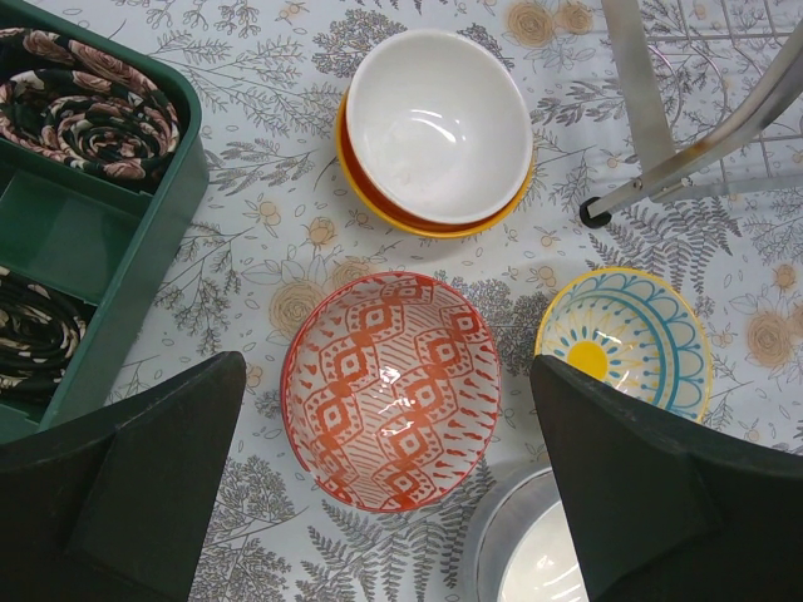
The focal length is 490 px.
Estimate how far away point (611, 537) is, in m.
0.097
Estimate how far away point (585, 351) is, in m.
0.346
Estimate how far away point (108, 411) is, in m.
0.095
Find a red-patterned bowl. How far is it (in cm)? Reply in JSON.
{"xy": [392, 370], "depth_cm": 28.9}
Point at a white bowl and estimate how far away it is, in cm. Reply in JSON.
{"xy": [436, 112], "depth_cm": 32.5}
